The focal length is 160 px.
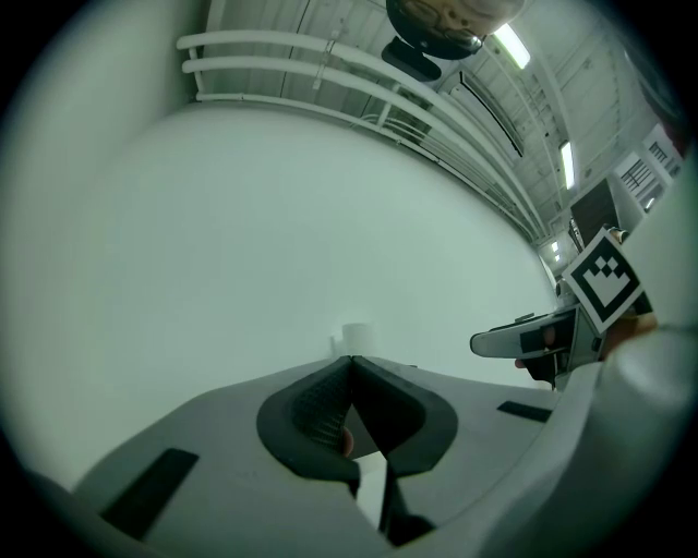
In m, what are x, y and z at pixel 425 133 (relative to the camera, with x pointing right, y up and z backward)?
(0.692, 1.281, -1.105)

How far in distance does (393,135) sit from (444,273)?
1212mm

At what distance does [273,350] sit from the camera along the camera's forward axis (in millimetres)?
283

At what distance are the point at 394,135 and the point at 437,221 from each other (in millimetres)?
910

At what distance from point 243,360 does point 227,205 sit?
1.313ft

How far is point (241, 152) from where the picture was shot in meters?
0.494

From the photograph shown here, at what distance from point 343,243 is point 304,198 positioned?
199 millimetres

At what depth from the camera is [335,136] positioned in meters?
0.823

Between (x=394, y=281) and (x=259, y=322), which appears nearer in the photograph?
(x=259, y=322)

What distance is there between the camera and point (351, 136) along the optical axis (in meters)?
0.916

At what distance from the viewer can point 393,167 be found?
87.5cm

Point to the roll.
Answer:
(356, 337)

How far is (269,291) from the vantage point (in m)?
0.329

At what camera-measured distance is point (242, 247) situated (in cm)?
34.6

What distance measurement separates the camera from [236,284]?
308 millimetres

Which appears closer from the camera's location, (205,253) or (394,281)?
(205,253)

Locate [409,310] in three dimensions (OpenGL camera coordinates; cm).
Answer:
(17.2, -9.3, -44.1)

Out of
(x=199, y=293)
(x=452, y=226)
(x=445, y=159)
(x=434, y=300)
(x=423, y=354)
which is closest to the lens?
(x=199, y=293)
